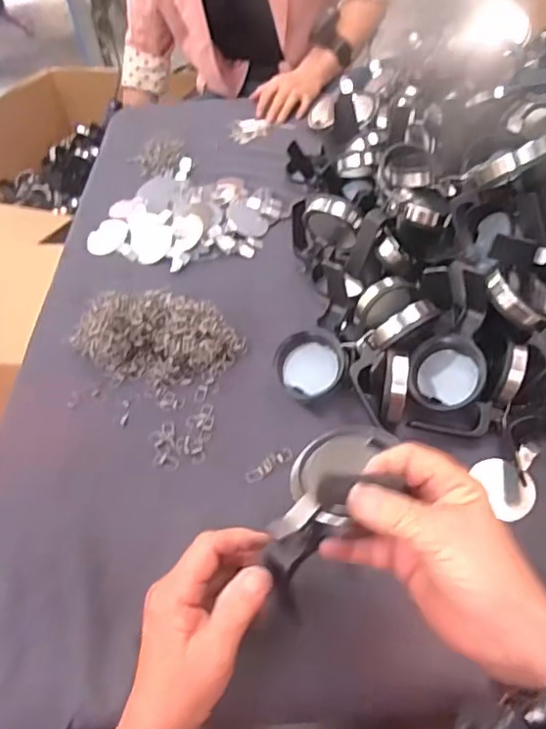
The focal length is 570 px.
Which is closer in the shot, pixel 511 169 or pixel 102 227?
pixel 511 169

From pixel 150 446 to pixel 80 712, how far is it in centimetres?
21.4

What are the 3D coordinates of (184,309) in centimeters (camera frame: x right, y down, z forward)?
(-8.8, -5.5, 58.3)

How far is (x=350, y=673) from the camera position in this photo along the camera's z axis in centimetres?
42.9

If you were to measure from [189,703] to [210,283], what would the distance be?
47.7 centimetres

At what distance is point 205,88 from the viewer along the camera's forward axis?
1279 millimetres

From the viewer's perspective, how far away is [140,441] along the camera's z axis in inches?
21.37

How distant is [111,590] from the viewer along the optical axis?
1.453ft

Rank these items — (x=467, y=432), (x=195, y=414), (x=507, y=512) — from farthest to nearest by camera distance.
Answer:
1. (x=195, y=414)
2. (x=467, y=432)
3. (x=507, y=512)

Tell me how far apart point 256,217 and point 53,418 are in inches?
14.48

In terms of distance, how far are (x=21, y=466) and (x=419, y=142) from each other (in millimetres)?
620

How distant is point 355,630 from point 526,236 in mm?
379

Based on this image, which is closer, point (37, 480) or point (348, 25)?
point (37, 480)

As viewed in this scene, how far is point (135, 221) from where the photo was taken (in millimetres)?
779

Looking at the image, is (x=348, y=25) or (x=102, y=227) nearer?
(x=102, y=227)

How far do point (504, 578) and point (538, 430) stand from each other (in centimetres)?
26.4

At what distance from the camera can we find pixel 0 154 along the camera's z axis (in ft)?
4.69

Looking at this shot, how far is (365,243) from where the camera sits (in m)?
0.57

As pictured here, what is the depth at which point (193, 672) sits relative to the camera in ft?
1.05

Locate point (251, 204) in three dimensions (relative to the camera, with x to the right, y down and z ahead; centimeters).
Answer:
(-2.7, -21.4, 77.0)

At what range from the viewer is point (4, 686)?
1.354ft

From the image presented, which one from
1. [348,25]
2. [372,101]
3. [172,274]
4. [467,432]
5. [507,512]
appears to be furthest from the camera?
[348,25]

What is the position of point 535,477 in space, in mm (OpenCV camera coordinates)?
(228, 98, 481)
